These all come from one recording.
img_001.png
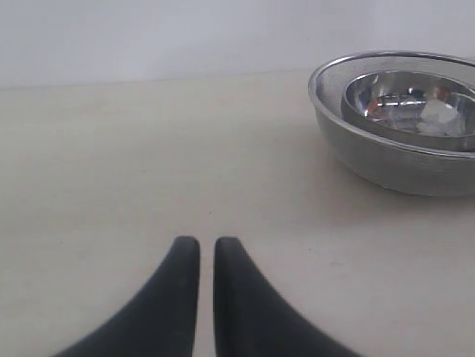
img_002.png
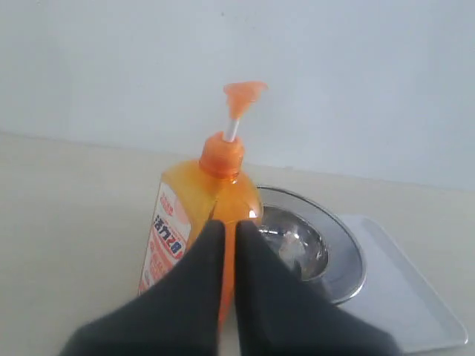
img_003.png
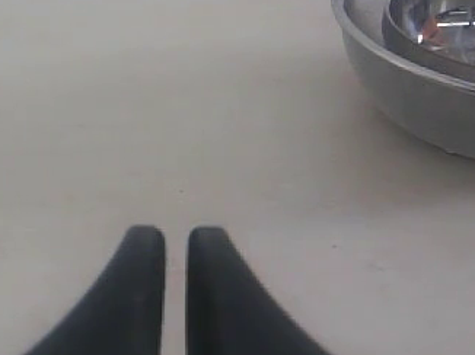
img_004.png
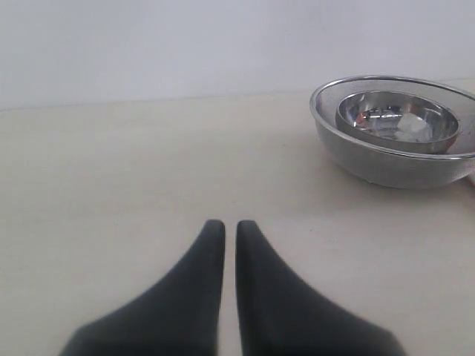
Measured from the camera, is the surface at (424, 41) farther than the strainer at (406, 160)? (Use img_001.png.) Yep
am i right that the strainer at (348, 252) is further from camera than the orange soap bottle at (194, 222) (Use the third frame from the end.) Yep
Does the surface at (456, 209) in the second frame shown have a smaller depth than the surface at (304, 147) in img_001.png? Nope
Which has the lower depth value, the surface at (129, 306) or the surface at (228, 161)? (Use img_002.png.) The surface at (129, 306)
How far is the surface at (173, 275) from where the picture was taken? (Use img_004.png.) Around 8.1 cm
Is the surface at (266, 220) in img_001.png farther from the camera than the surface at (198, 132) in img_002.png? Nope
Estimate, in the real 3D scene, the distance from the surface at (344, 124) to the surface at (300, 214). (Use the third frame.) Around 10.0 cm
